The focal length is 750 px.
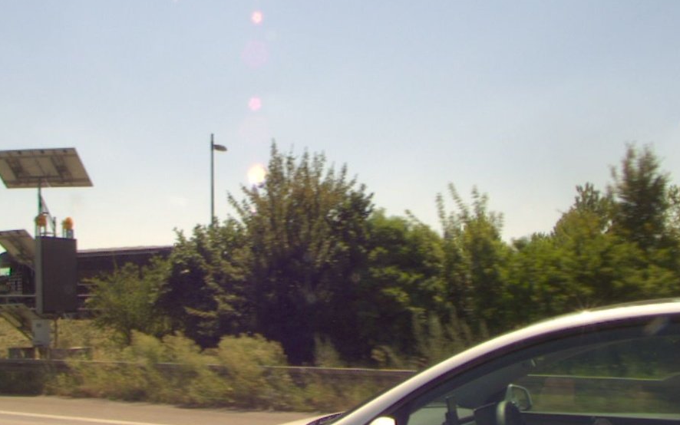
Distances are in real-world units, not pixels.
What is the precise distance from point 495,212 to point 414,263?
7.37ft

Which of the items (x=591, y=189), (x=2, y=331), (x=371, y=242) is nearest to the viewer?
(x=371, y=242)

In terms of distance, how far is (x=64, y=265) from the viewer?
2043cm

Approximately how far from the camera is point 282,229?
61.3 feet

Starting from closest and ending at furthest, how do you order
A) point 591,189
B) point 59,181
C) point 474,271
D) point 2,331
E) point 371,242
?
point 474,271 < point 371,242 < point 59,181 < point 2,331 < point 591,189

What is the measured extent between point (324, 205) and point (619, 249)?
7344 mm

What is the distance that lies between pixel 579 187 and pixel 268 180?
30452 mm

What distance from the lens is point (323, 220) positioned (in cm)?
2063

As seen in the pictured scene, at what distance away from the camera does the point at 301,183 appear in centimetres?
1976

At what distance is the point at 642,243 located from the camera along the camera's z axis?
62.6ft

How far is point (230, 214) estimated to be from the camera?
71.2 ft

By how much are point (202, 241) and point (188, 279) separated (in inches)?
51.0

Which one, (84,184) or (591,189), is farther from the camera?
(591,189)

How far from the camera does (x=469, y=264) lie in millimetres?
18636

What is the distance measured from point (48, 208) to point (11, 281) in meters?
15.2

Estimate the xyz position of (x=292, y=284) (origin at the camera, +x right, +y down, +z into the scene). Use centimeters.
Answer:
(-129, 181, 1986)

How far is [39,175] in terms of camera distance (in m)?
21.2

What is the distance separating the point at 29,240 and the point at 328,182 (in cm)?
879

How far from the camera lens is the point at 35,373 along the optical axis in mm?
17897

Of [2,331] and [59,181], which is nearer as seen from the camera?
[59,181]

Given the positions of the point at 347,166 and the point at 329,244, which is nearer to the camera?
the point at 329,244

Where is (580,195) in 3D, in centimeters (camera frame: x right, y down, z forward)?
(1402, -82, 4732)

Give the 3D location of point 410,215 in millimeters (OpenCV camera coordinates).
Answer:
(1690, 114, 19143)
